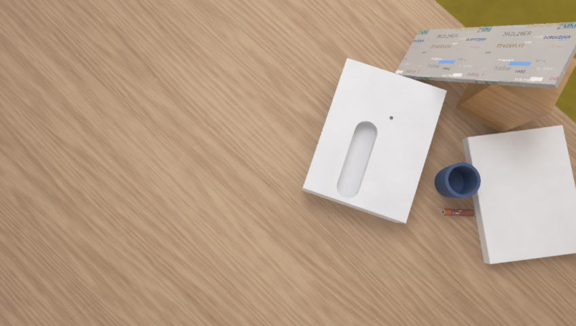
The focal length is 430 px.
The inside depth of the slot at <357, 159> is 20 millimeters.
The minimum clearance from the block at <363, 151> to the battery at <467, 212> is 59 millimeters.
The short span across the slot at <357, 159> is 32 millimeters.
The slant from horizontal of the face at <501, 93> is 90°.
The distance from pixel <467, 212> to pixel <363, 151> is 180 millimeters.
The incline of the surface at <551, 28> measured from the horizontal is 52°.
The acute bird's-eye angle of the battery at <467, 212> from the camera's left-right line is 2°.
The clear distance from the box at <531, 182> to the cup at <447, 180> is 6 millimeters.
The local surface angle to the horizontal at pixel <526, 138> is 0°.
